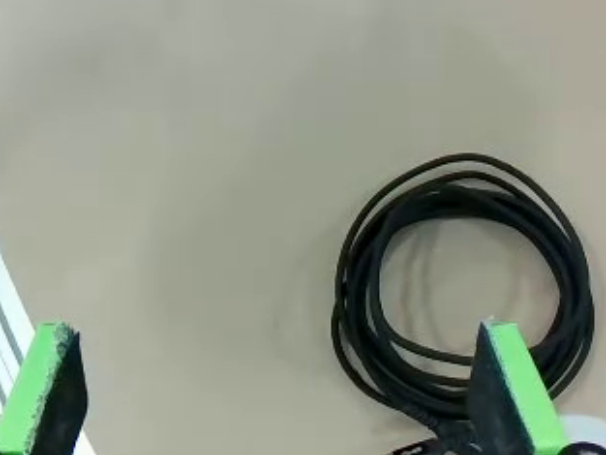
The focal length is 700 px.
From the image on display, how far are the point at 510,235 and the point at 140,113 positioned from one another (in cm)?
24.1

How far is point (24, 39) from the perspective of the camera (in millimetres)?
476

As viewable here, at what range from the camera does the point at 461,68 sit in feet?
1.366

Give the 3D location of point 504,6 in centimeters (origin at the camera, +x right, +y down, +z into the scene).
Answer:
(13.3, -14.1, 42.7)

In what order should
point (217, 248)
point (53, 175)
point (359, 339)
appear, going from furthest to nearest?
1. point (53, 175)
2. point (217, 248)
3. point (359, 339)

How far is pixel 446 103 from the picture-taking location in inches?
16.17

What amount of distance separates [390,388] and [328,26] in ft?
0.762

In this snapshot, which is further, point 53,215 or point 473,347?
point 53,215

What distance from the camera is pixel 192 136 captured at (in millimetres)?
428

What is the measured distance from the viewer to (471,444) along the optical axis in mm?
335

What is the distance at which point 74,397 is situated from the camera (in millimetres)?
127

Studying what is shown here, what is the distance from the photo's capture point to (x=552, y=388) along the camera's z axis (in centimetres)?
34.2

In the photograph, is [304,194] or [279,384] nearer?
[279,384]

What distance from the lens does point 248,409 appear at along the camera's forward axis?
368mm

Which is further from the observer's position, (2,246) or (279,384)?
(2,246)

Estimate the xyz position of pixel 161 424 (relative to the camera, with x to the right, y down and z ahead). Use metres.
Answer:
(-0.077, 0.110, 0.372)

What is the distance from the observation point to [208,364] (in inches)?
14.95

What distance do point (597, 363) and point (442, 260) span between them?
4.07 inches

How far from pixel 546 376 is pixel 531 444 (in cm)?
25.8

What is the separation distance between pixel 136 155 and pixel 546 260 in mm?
254

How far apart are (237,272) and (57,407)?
27.8 cm

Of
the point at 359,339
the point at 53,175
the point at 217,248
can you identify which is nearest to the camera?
the point at 359,339

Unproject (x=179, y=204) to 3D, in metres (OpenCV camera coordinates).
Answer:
(-0.074, -0.013, 0.415)
